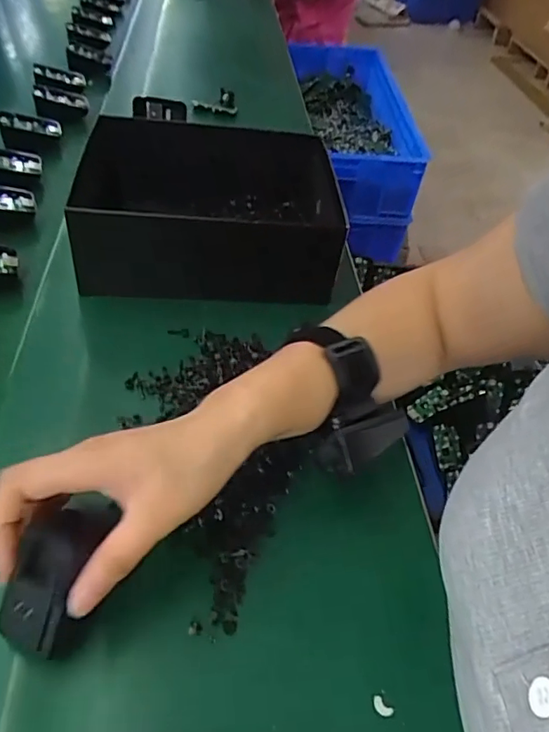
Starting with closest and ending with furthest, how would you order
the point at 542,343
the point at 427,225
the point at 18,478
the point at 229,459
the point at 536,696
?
1. the point at 536,696
2. the point at 18,478
3. the point at 229,459
4. the point at 542,343
5. the point at 427,225

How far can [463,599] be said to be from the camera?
0.213 meters

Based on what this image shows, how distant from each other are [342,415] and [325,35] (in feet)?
4.317

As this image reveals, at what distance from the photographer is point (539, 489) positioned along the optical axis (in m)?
0.204

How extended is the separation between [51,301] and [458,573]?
0.476 metres

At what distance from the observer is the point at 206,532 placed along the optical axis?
0.336 metres

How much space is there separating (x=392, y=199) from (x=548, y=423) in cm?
89.6

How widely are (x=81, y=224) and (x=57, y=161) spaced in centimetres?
24.8

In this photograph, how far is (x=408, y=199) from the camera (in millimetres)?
1039

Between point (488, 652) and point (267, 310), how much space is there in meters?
0.351

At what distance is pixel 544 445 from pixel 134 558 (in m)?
0.199

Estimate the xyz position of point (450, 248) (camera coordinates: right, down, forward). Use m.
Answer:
(0.599, -0.400, 1.827)

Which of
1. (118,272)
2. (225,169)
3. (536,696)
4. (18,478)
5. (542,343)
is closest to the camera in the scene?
(536,696)

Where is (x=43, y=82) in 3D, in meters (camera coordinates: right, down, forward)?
(-0.292, -0.359, 0.679)

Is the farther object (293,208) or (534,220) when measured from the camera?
(293,208)

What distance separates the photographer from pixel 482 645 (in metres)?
0.199

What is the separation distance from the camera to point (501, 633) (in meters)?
0.194

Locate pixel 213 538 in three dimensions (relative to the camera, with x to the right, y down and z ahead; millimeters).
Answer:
(-38, 108, 336)

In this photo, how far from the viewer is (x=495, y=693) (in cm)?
18.8

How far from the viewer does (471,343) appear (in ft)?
1.188

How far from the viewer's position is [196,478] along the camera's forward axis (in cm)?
28.3

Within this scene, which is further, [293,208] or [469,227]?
[469,227]

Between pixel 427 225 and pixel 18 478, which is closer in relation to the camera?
pixel 18 478
